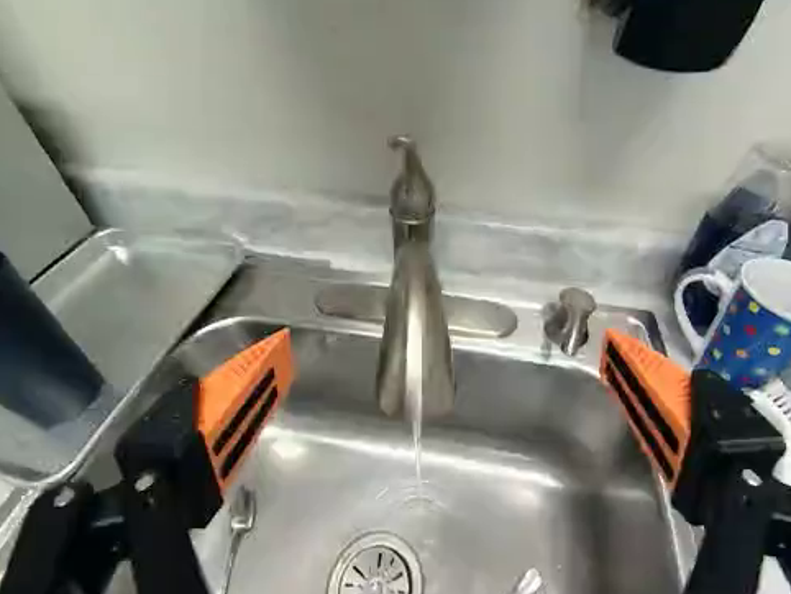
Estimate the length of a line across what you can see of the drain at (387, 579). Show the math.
Actual span ≈ 11.1 cm
Opposite edges: (329, 579), (422, 579)
Span in the image = 422 − 329 = 93 px
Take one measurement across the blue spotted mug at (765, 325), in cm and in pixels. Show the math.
Actual span ≈ 11.3 cm
Opposite edges: (754, 260), (774, 377)
Span in the image = √((774 − 754)² + (377 − 260)²) = 119 px
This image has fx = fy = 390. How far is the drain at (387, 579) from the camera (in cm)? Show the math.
Depth = focal length × actual span ÷ span in the image = 390 × 11.1 ÷ 93 = 46.5 cm
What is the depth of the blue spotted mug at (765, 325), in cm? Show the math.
Depth = focal length × actual span ÷ span in the image = 390 × 11.3 ÷ 119 = 37.0 cm
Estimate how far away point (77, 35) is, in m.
0.443
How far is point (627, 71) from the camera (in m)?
0.388
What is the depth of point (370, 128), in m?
0.469
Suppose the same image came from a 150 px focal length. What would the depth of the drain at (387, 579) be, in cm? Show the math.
Depth = focal length × actual span ÷ span in the image = 150 × 11.1 ÷ 93 = 17.9 cm
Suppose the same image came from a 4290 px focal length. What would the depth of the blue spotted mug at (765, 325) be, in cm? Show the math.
Depth = focal length × actual span ÷ span in the image = 4290 × 11.3 ÷ 119 = 407.4 cm
